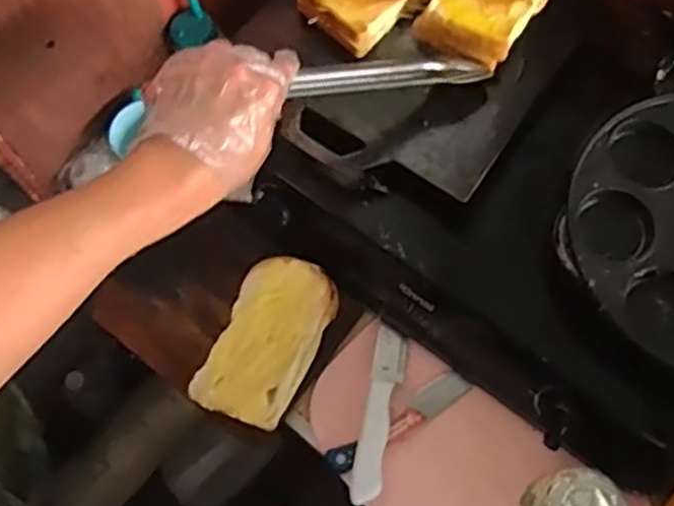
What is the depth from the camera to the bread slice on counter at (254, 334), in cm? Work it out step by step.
Edges: (308, 262), (228, 417)
Actual size parallel to the image plane: about 17.1 cm
Apparent size = sqrt((308 - 228)^2 + (417 - 262)^2) = 174 px
Focal length: about 730 px
Distance from the camera = focal length * actual size / apparent size = 730 * 17.1 / 174 = 71.7 cm
